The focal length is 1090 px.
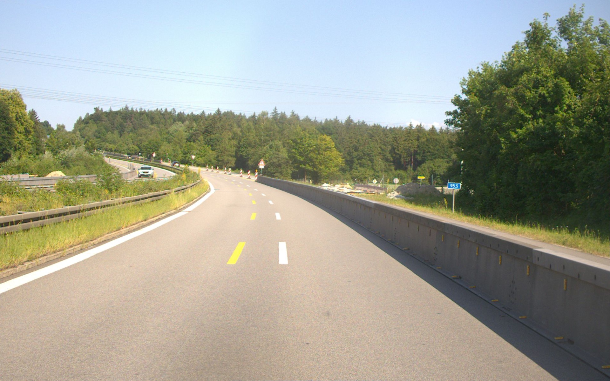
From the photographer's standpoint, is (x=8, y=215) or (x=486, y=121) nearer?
(x=8, y=215)

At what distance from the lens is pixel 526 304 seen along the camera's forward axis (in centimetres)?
1172

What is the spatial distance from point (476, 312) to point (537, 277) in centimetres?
116

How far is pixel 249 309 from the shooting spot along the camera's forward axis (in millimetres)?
12228

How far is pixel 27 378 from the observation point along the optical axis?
8086 millimetres

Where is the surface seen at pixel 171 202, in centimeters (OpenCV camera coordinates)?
(-514, 59, 4250)

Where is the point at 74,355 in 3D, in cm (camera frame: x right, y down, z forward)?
(-191, 140, 911)

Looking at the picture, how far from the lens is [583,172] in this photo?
137ft

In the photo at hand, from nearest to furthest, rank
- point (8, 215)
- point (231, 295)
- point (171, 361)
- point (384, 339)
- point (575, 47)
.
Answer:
point (171, 361)
point (384, 339)
point (231, 295)
point (8, 215)
point (575, 47)

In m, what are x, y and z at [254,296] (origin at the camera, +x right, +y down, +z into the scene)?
(-0.60, 1.37, 13.59)

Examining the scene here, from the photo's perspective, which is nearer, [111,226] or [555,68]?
[111,226]

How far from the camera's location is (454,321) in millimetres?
11293

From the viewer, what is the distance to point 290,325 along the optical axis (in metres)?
10.9

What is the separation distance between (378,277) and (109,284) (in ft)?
12.8

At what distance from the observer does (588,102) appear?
4024cm

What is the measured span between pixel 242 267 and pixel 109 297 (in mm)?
4269

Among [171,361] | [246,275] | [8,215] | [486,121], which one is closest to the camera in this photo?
[171,361]

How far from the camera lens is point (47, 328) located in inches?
418

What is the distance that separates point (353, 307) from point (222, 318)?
1.70 metres

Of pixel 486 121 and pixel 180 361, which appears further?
pixel 486 121

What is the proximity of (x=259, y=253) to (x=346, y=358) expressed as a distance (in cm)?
1137

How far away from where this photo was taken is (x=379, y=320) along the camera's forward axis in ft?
37.3

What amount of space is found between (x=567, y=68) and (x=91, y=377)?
42861 mm
